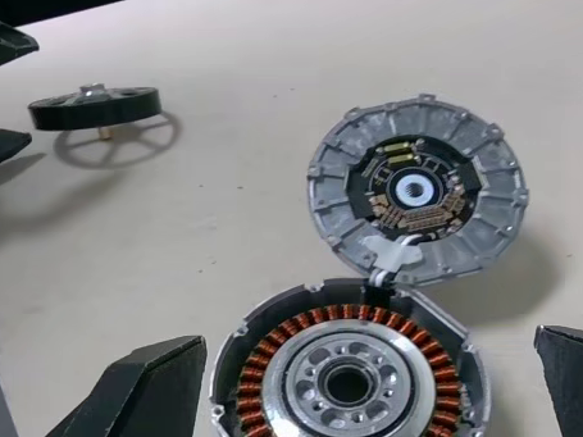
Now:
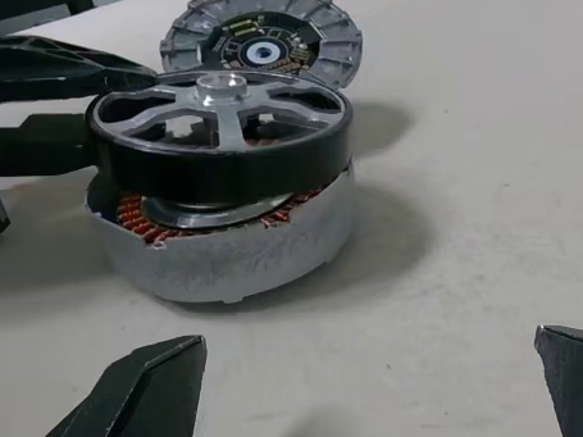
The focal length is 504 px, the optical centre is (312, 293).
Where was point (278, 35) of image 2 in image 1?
[435, 168]
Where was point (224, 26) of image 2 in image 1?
[379, 147]
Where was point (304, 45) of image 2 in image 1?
[461, 188]
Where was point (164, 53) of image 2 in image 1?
[311, 177]
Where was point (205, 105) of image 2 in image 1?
moved
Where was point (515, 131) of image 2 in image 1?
out of view
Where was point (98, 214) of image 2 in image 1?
[219, 405]
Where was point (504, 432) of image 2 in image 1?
out of view
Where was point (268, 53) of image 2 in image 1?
[419, 191]
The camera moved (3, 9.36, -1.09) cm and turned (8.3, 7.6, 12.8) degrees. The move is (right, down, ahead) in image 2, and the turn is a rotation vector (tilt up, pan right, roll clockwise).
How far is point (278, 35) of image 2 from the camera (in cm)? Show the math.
Match in image 1: (435, 168)
Lens distortion: small
Corrected for the turn = (435, 168) rotated by (-8.3, -7.6, -12.8) degrees = (343, 229)
Disparity in y = 229 - 35 = 194 px
Pixels from centre = 229 - 293 = -64 px
Depth = (focal length × move down - pixels from centre × move ahead) / disparity = (504 × 9.36 - (-64) × (-1.09)) / 194 = (4717.44 - 69.76) / 194 = 4647.68 / 194 = 24.0 cm
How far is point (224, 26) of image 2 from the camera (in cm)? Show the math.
Match in image 1: (379, 147)
Lens distortion: small
Corrected for the turn = (379, 147) rotated by (-8.3, -7.6, -12.8) degrees = (286, 220)
Disparity in y = 220 - 26 = 194 px
Pixels from centre = 220 - 293 = -73 px
Depth = (focal length × move down - pixels from centre × move ahead) / disparity = (504 × 9.36 - (-73) × (-1.09)) / 194 = (4717.44 - 79.57) / 194 = 4637.87 / 194 = 23.9 cm
